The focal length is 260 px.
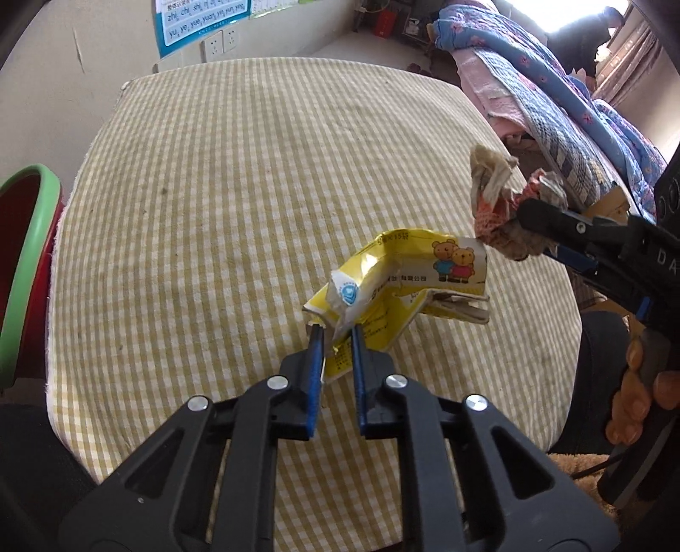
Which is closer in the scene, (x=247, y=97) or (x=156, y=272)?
(x=156, y=272)

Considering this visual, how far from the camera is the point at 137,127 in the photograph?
0.187 m

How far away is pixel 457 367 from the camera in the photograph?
16.2cm

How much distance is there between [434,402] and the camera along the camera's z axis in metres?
0.067

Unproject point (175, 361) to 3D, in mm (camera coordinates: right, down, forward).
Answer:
(-97, 57, 128)

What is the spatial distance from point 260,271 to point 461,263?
11.9 cm

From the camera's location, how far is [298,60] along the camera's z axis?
27.7 centimetres

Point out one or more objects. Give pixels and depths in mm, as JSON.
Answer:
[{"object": "checked tablecloth", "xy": [238, 204], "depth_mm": 176}, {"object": "crumpled yellow carton", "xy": [400, 280], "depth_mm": 135}]

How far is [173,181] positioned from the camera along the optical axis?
172mm

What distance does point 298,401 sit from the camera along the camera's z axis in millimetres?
73

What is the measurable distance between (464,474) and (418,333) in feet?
0.390

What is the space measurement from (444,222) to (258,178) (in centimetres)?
15.7

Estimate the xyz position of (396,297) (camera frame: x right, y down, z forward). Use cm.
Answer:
(3.1, 1.6, 13.6)

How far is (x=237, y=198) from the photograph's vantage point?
0.178m

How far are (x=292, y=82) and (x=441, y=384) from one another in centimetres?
34.0

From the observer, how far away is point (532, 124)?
30.8 cm

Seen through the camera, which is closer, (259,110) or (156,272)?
(156,272)

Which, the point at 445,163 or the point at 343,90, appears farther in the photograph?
the point at 343,90
